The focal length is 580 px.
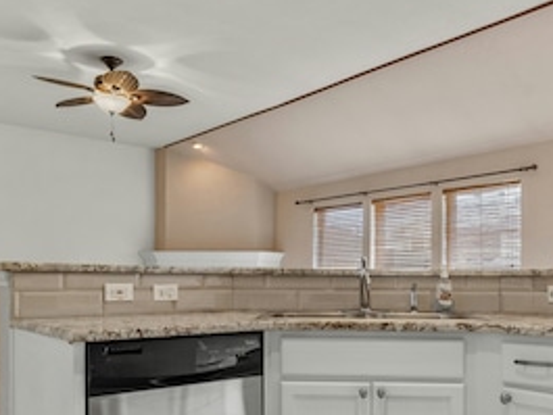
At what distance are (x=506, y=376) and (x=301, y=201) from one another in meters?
6.74

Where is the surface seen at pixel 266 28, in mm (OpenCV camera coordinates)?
(-56, -1272, 4461)

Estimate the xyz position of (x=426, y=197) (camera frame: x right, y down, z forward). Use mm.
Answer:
(1802, -97, 6916)

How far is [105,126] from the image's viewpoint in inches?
292

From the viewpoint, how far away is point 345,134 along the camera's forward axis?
6.83 metres

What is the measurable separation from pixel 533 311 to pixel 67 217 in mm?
6464

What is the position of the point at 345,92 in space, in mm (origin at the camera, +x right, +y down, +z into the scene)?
(715, -1118, 6042)

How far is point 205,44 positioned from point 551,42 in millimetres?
2635

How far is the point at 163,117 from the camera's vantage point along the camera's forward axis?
273 inches

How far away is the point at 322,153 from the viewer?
24.3 ft

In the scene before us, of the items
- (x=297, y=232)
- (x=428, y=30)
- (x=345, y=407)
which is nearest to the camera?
(x=345, y=407)

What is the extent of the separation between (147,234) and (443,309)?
21.2 feet

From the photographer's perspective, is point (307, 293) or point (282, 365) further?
point (307, 293)

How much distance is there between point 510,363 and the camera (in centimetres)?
182

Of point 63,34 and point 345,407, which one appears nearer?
point 345,407

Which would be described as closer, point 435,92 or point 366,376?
point 366,376

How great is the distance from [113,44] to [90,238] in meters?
3.57

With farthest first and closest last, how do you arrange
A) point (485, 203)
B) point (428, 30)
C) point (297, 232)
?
point (297, 232), point (485, 203), point (428, 30)

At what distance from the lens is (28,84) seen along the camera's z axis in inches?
231

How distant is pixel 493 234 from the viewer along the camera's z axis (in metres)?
6.14

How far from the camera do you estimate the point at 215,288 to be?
8.50 ft

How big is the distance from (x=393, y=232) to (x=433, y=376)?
5.47m

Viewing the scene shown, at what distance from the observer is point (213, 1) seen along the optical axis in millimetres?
4069
